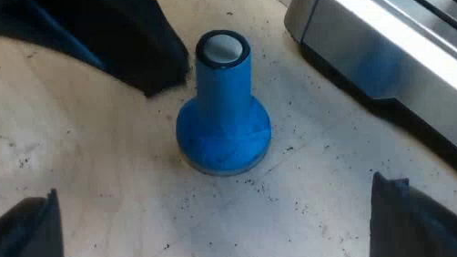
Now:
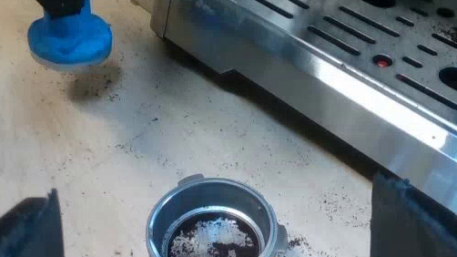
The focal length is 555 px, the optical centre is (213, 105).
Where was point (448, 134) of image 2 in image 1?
out of view
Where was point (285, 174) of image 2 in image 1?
hidden
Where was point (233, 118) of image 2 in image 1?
[385, 155]
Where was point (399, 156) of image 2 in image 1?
out of view
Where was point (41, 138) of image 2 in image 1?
[160, 162]
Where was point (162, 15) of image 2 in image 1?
[303, 17]
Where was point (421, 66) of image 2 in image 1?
out of view
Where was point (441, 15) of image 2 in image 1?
out of view
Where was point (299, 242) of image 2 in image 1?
out of view
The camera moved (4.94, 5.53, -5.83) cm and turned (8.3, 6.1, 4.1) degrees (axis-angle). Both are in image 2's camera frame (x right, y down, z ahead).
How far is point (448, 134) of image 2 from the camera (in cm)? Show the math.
In image 1: out of view, so can't triangulate
Estimated depth ~ 27.2 cm
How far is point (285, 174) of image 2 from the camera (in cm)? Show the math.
In image 1: hidden, so can't triangulate
Estimated depth ~ 32.2 cm
